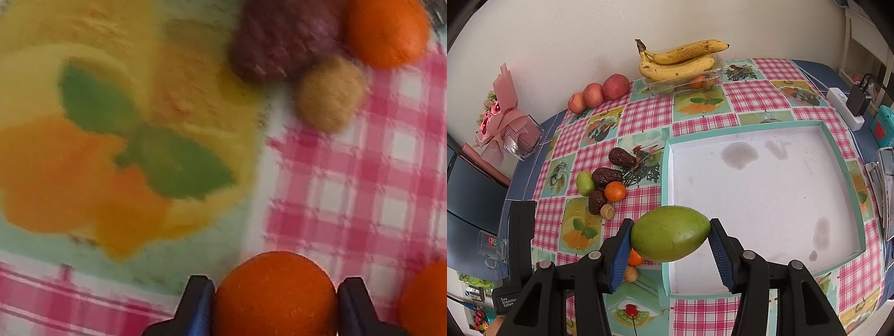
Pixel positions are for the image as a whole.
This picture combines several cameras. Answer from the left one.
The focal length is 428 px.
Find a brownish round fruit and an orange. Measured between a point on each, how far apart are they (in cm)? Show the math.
Brownish round fruit: pixel (331, 95), depth ≈ 13.4 cm
Orange: pixel (274, 315), depth ≈ 10.8 cm
Difference across the image ≈ 6.5 cm
Depth difference = 13.4 − 10.8 = 2.6 cm
Total distance = √(difference across the image² + depth difference²) = √(6.5² + 2.6²) = 7.0 cm
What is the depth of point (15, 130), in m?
0.125
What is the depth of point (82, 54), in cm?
13.4
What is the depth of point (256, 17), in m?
0.128
